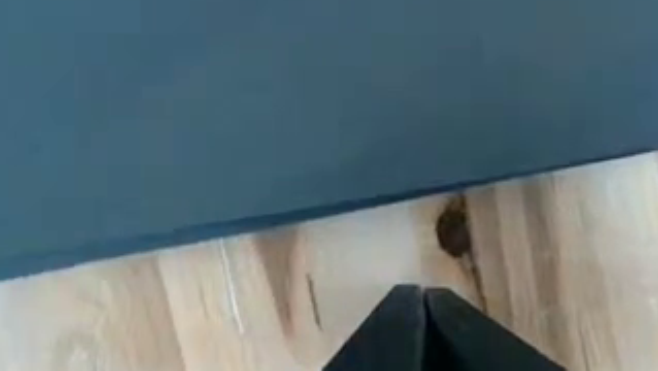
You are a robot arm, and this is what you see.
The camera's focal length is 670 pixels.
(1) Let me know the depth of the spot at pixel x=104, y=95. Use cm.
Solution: roughly 10.8cm
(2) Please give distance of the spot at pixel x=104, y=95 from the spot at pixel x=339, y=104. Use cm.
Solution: roughly 3.8cm
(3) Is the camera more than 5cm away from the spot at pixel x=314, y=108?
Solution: yes
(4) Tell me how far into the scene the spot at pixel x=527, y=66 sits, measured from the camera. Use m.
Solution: roughly 0.098m
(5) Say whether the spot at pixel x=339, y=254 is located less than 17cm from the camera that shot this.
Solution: yes
